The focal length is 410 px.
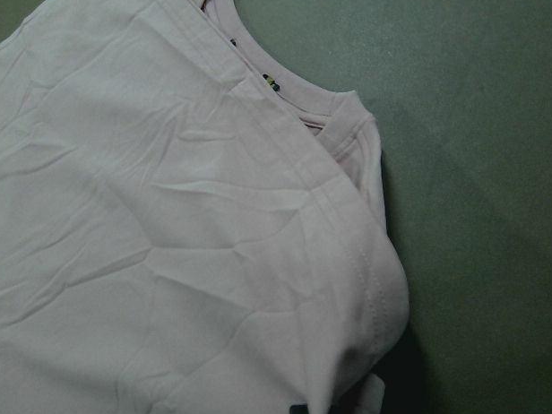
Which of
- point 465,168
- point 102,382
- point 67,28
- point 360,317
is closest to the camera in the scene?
point 360,317

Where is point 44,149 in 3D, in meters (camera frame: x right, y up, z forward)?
(-0.185, 0.046, 0.332)

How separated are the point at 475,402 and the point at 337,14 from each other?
0.234m

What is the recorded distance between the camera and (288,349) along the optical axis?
191 millimetres

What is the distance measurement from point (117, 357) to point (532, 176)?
0.810ft

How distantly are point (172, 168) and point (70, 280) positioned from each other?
0.345 feet

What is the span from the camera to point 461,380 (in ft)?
0.612

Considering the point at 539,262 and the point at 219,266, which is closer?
the point at 539,262

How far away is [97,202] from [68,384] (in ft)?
0.391

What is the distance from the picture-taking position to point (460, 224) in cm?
20.6

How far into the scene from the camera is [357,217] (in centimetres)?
18.9

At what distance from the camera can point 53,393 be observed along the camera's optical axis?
10.25 inches

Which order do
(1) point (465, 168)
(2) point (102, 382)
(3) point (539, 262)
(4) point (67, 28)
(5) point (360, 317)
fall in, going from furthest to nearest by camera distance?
(4) point (67, 28)
(2) point (102, 382)
(1) point (465, 168)
(3) point (539, 262)
(5) point (360, 317)

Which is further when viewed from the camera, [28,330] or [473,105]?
[28,330]

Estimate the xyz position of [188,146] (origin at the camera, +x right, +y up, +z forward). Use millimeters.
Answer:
(-57, 39, 269)

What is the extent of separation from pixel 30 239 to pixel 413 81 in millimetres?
287

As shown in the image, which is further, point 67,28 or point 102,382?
point 67,28

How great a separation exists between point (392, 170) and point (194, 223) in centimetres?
11.8

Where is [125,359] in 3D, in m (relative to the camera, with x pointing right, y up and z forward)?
(-0.088, -0.090, 0.244)

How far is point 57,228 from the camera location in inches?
11.85

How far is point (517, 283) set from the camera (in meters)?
0.189

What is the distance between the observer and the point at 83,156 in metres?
0.311

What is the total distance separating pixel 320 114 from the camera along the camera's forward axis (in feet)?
0.808
